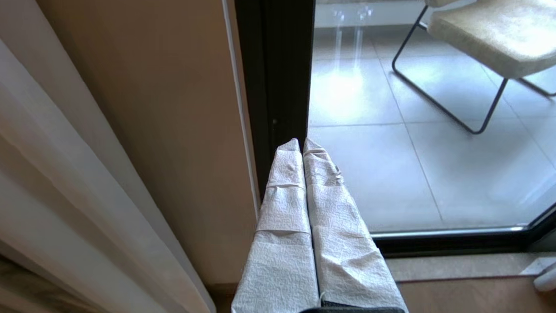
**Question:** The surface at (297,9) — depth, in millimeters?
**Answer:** Its depth is about 515 mm.

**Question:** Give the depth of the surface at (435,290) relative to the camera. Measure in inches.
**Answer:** Somewhere near 43.5 in.

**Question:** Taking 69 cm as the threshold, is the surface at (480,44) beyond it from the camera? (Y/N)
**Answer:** Y

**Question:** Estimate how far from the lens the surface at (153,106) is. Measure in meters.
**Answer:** About 0.471 m from the camera.

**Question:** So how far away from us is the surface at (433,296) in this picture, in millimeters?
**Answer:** Looks like 1091 mm.

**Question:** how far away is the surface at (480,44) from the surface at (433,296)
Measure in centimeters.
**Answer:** Close to 106.4 cm.

